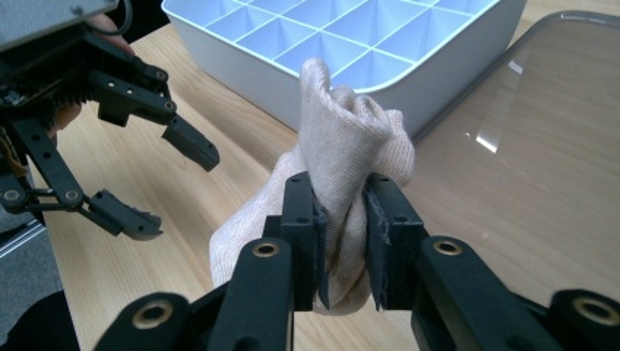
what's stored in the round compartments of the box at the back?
The compartments are rectangular, and the visible ones look empty

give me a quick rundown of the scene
A black gripper in the foreground is pinching a soft, light-colored knit item above a light wood-grain surface. Behind it is a divided storage box with a grid of compartments, and a translucent lid-like panel lies on the right. A second black gripper comes in from the left with its jaws apart, and part of a hand is visible behind it.

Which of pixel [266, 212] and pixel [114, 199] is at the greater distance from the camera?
I'd go with pixel [114, 199].

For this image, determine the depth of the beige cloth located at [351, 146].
0.079 m, roughly.

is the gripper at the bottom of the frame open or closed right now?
Closed on a fabric item

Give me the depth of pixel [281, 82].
Looks like 0.235 m.

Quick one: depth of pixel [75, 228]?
Roughly 0.276 m from the viewpoint.

